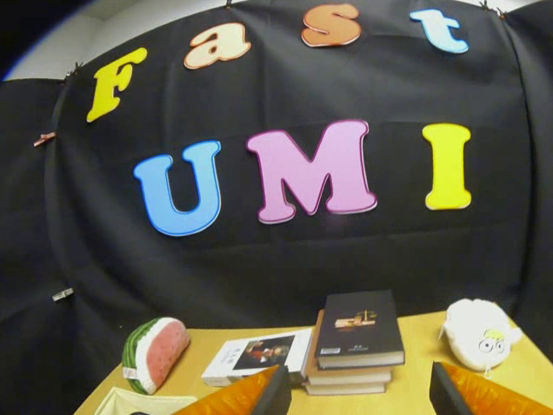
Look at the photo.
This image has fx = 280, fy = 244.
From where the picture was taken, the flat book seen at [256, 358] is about 54.6 centimeters away.
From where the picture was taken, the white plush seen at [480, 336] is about 37.8 centimeters away.
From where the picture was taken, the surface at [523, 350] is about 36.3 centimeters away.
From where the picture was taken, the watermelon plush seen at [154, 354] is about 58.1 centimeters away.
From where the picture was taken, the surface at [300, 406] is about 41.7 centimeters away.
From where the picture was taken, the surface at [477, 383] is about 7.8 centimeters away.
